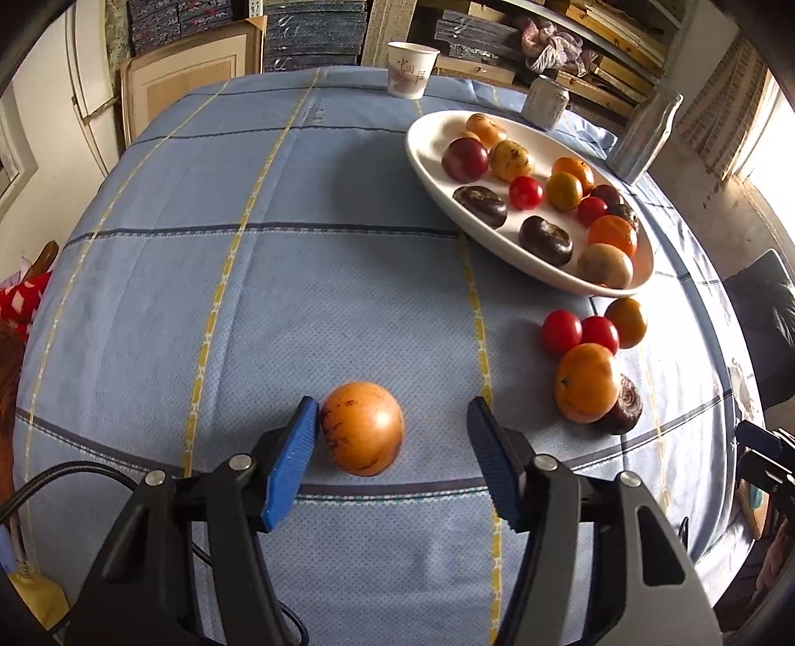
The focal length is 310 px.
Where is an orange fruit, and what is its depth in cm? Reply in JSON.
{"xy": [360, 427], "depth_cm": 11.0}
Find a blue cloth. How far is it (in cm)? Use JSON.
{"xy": [298, 298], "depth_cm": 17.0}
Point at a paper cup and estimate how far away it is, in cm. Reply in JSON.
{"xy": [411, 69], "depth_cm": 30.4}
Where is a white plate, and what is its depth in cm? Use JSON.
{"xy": [525, 268], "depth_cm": 17.4}
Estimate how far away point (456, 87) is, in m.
0.400
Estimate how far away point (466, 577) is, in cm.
11.1
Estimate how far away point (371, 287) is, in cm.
18.1
